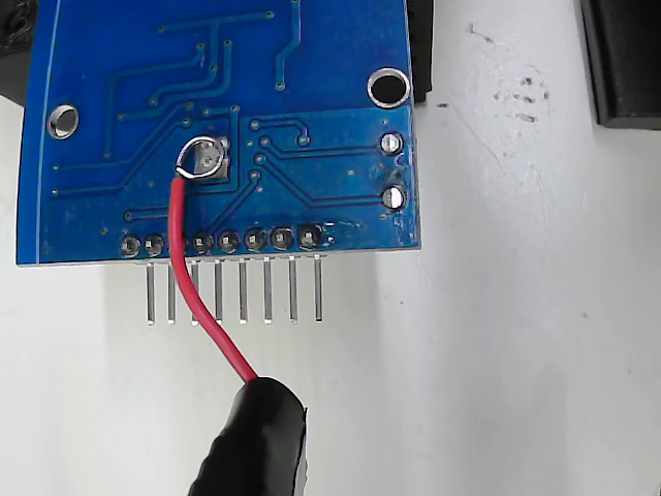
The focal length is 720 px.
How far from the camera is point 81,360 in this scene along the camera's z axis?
0.734ft

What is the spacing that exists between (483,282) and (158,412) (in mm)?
111

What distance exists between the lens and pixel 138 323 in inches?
8.74

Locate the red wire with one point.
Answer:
[186, 282]

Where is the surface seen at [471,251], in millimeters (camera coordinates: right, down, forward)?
(36, 0, 211)

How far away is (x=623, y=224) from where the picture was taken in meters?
0.21

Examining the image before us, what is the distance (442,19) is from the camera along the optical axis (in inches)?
8.65

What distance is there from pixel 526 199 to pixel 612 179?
30 millimetres

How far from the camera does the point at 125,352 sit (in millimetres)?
222

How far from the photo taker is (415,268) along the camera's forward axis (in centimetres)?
21.3

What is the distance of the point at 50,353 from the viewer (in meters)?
0.23

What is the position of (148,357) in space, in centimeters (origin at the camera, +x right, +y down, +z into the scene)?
(-6.5, 3.4, 22.1)

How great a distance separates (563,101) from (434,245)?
62 millimetres

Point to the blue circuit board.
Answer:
(218, 124)

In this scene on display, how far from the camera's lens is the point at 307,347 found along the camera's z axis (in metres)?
0.21

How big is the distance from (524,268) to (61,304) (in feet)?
0.50
